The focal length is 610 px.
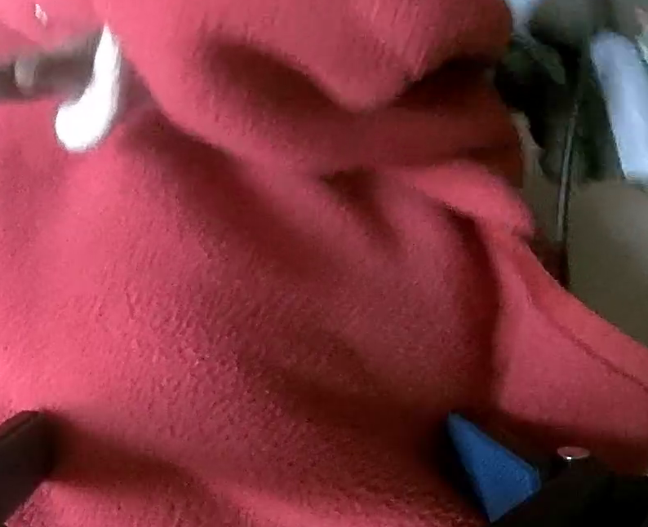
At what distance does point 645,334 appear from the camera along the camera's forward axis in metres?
0.285

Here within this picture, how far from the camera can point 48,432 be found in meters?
0.119

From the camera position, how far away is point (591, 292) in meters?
0.291

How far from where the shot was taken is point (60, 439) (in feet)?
0.392

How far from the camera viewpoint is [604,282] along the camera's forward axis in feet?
0.985

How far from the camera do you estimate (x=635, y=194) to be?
1.225 ft
